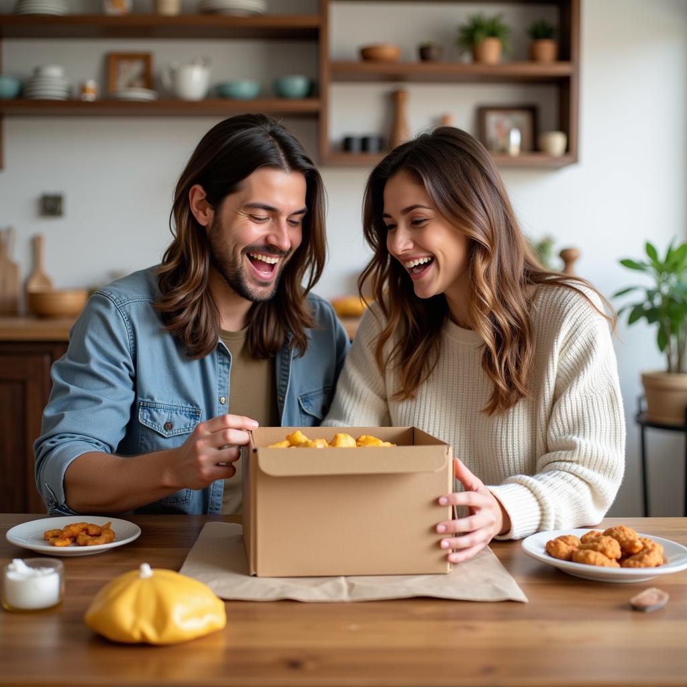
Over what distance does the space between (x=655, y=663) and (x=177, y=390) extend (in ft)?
3.92

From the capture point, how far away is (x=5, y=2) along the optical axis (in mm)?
3775

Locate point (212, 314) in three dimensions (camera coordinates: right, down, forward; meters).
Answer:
(-0.30, -0.07, 1.90)

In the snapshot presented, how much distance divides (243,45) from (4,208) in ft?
4.41

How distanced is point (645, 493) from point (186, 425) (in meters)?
2.34

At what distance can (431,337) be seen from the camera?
188 cm

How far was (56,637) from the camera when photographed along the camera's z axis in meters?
0.96

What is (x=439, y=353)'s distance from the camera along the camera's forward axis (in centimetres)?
186

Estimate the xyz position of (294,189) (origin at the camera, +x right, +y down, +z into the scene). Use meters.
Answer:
(-0.11, -0.36, 1.93)

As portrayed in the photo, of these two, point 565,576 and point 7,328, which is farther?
point 7,328

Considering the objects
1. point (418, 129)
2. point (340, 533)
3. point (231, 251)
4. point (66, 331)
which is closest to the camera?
point (340, 533)

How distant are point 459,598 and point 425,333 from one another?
34.6 inches

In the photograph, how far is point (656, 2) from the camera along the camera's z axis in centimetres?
383

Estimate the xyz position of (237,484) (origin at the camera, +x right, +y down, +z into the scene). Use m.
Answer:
(-0.25, 0.33, 1.95)

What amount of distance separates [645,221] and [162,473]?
123 inches

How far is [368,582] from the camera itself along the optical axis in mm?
1143

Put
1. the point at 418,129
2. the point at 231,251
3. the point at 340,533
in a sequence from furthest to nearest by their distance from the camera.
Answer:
1. the point at 418,129
2. the point at 231,251
3. the point at 340,533

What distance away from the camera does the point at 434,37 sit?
380cm

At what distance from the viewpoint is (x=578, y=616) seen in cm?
103

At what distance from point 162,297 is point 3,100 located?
2.25m

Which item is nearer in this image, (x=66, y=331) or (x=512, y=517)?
(x=512, y=517)

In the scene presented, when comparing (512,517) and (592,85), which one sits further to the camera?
(592,85)

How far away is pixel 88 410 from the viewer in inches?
64.7
